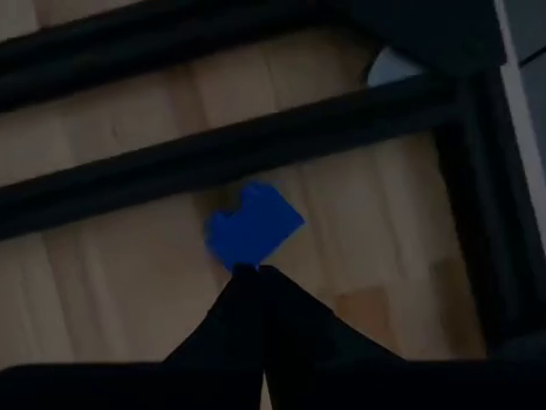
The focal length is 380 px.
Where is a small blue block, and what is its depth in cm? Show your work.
Position in the image: (252, 226)
Endpoints: (216, 257), (283, 198)
Apparent size = √((283 − 216)² + (257 − 198)²) = 89 px
True size ≈ 3.3 cm
Distance = focal length × true size ÷ apparent size = 380 × 3.3 ÷ 89 = 14.1 cm
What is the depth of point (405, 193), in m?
0.165
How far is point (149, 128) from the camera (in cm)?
16.5
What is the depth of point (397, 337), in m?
0.167
